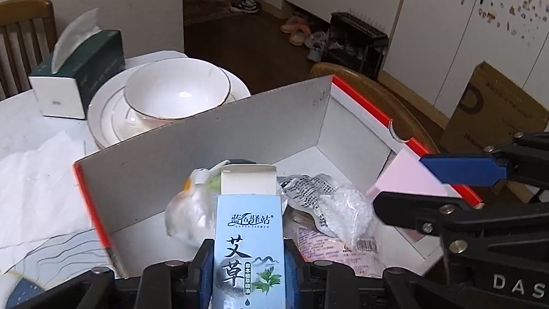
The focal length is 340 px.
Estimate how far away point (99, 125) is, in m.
0.363
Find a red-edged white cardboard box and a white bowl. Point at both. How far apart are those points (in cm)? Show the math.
Red-edged white cardboard box: at (317, 125), depth ≈ 39.8 cm
White bowl: at (173, 89), depth ≈ 38.1 cm
Offset in the image plane ≈ 17.6 cm
Depth offset = 39.8 - 38.1 = 1.7 cm
Straight-line distance = √(offset in the image plane² + depth offset²) = √(17.6² + 1.7²) = 17.7 cm
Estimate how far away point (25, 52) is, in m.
0.896
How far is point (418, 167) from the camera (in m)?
0.186
